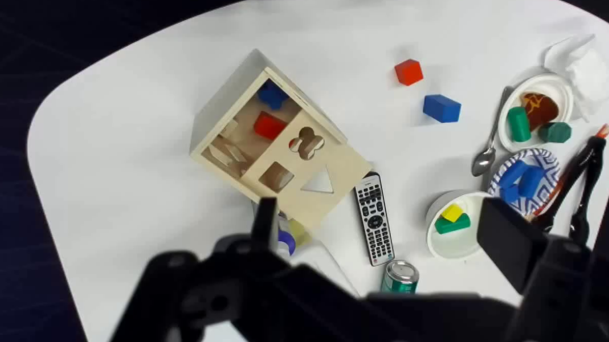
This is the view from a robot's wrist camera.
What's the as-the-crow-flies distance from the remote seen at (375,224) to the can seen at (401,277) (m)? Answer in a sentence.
The real-world distance between the remote seen at (375,224) and the can seen at (401,277) is approximately 0.129 m.
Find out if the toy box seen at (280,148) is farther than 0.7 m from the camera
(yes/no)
No.
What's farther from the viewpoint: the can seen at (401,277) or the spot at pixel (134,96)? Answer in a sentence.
Seen from the camera, of the can seen at (401,277) and the spot at pixel (134,96) the further one is the can seen at (401,277).
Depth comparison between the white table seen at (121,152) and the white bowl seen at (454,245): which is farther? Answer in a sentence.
Between the white table seen at (121,152) and the white bowl seen at (454,245), the greater distance from the camera belongs to the white bowl.
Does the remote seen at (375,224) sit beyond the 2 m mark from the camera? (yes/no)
No.
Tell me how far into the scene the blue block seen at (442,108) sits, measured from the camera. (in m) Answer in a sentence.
Looking through the camera, the blue block seen at (442,108) is about 0.578 m away.
